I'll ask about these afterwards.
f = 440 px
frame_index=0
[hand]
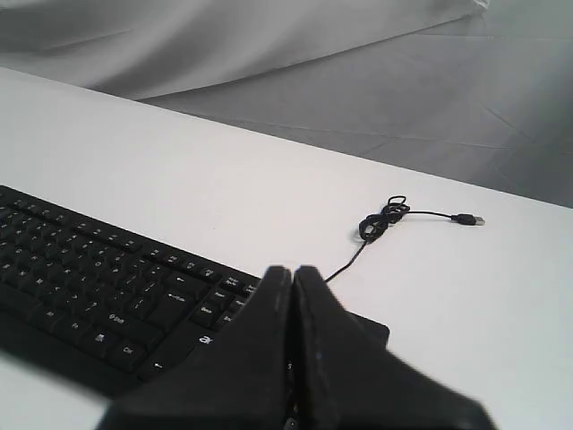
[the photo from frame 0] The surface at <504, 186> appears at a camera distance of 1.110 m.
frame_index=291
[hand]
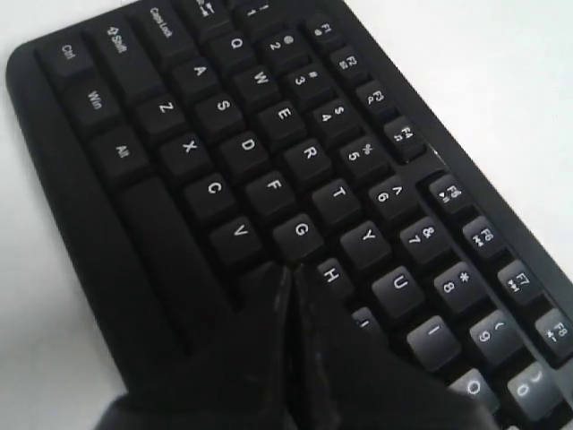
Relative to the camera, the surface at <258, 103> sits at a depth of 0.170 m.
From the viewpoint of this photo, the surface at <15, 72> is 0.171 m away.
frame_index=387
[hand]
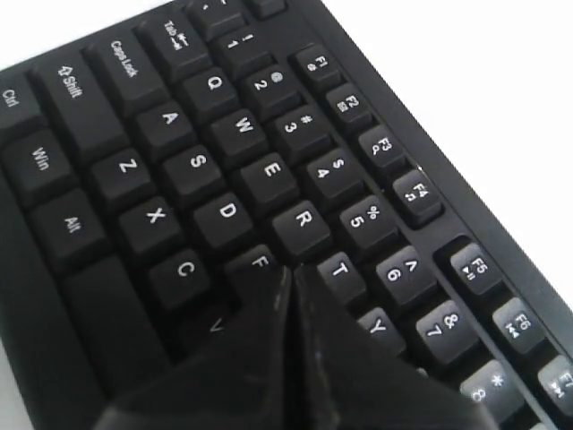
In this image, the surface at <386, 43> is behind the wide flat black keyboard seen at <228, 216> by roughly 0.058 m.
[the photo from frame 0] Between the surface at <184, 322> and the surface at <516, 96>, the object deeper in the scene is the surface at <516, 96>.
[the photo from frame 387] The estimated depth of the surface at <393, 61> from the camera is 0.187 m.
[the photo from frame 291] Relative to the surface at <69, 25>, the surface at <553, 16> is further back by 0.042 m.
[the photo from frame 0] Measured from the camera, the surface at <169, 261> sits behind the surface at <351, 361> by 0.323 m.
